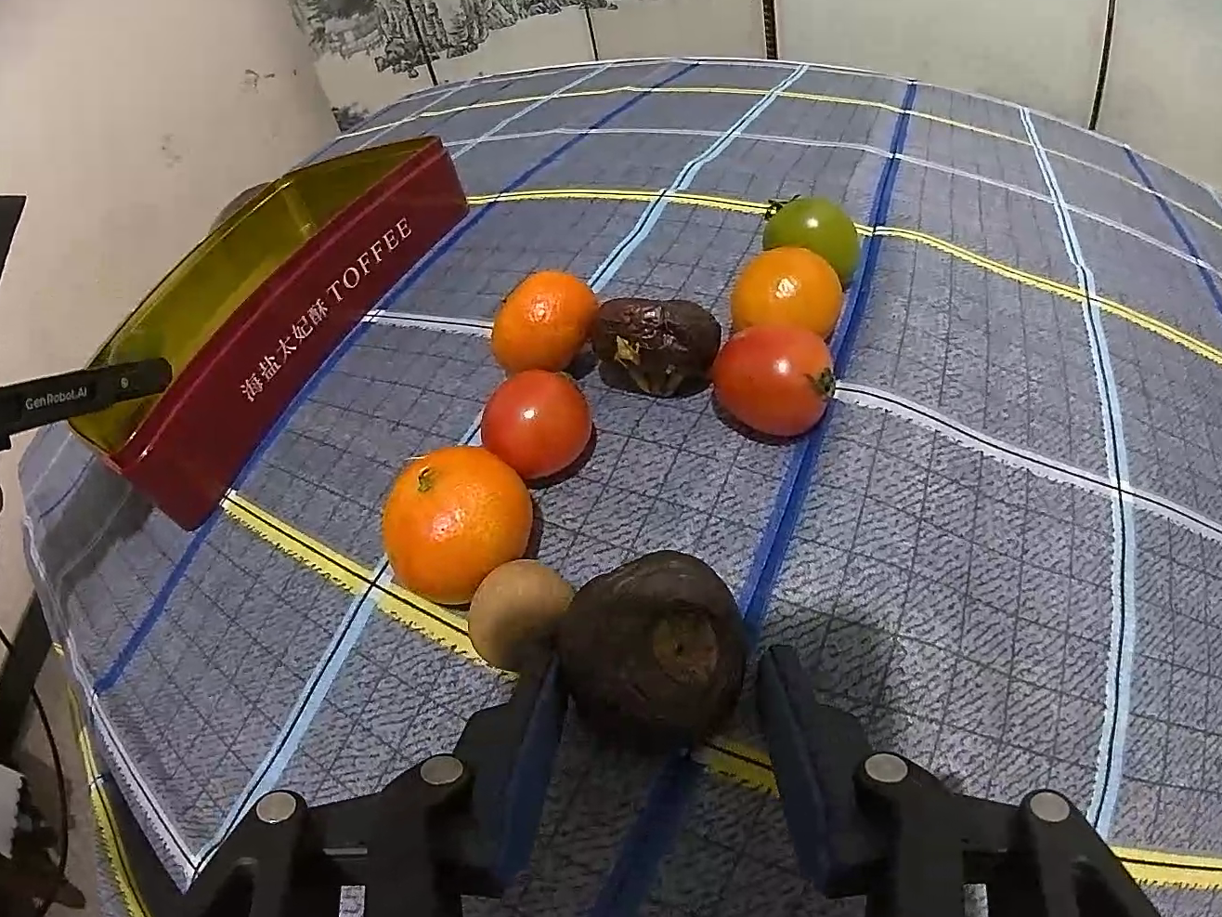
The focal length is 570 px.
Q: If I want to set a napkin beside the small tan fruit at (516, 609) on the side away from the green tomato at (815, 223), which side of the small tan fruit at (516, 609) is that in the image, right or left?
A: left
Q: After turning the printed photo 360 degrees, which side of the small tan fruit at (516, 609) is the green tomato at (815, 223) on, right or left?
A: right
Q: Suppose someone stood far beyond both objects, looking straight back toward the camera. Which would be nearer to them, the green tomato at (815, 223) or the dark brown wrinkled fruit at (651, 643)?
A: the green tomato
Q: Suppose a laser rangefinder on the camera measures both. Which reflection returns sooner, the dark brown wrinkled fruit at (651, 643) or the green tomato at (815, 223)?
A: the dark brown wrinkled fruit
